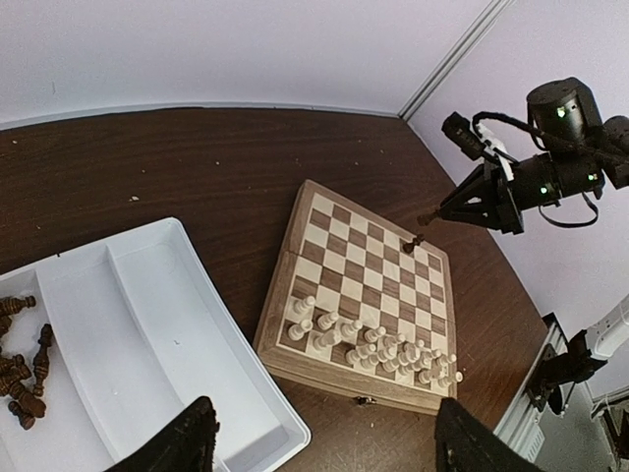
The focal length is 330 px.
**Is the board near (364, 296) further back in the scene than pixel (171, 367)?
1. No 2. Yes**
2

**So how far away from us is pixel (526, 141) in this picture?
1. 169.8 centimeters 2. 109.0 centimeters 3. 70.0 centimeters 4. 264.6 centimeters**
3

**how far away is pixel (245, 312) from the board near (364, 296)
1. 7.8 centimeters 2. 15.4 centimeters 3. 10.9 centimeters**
2

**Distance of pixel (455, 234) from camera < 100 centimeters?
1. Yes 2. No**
1

